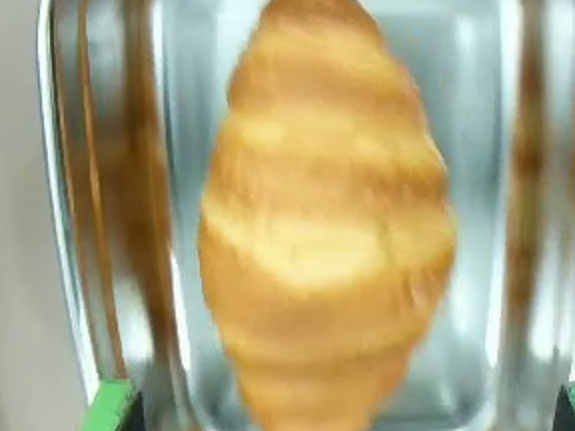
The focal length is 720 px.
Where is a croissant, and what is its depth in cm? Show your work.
Position in the image: (326, 222)
Edges: (203, 200), (451, 261)
Size in pixels = sqrt((451 - 203)**2 + (261 - 200)**2) = 255 px
True size ~ 6.4 cm
Depth = focal length * true size / size in pixels = 720 * 6.4 / 255 = 18.1 cm
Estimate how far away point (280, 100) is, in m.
0.166
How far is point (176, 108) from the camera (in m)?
0.205
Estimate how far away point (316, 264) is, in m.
0.166
